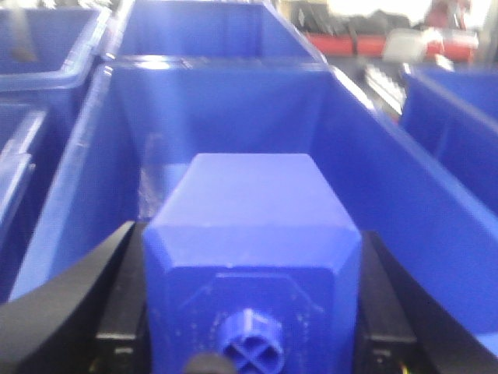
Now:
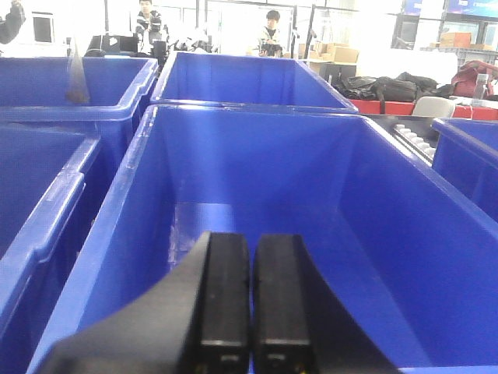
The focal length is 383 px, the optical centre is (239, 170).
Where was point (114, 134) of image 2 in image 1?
[64, 100]
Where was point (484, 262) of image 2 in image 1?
[445, 220]
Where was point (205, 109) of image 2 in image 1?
[164, 67]
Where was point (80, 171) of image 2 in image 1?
[26, 151]
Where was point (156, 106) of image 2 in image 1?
[108, 65]
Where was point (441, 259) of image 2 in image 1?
[404, 216]
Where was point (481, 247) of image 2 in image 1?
[442, 205]
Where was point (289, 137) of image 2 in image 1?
[255, 93]
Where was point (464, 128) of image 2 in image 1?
[432, 78]
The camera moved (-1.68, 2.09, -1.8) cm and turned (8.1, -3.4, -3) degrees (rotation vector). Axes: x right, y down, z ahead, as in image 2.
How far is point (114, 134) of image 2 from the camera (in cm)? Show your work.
In image 1: (64, 100)
Lens distortion: small
Corrected for the turn = (64, 100) rotated by (-8.1, 3.4, 3) degrees = (96, 148)
Shift in x = 96 - 114 = -18 px
Pixels from centre = 96 - 239 = -143 px
Depth = (focal length · move right - pixels from centre · move ahead) / shift = (383 · (-1.68) - (-143) · (-1.8)) / (-18) = (-643.44 - 257.4) / (-18) = -900.84 / (-18) = 50.0 cm
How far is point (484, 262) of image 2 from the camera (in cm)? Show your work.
In image 1: (445, 220)
Lens distortion: small
Corrected for the turn = (445, 220) rotated by (-8.1, 3.4, 3) degrees = (478, 292)
Shift in y = 292 - 262 = 30 px
Pixels from centre = 292 - 170 = 122 px
Depth = (focal length · move down - pixels from centre · move ahead) / shift = (383 · 2.09 - 122 · (-1.8)) / 30 = (800.47 - (-219.6)) / 30 = 1020.07 / 30 = 34.0 cm
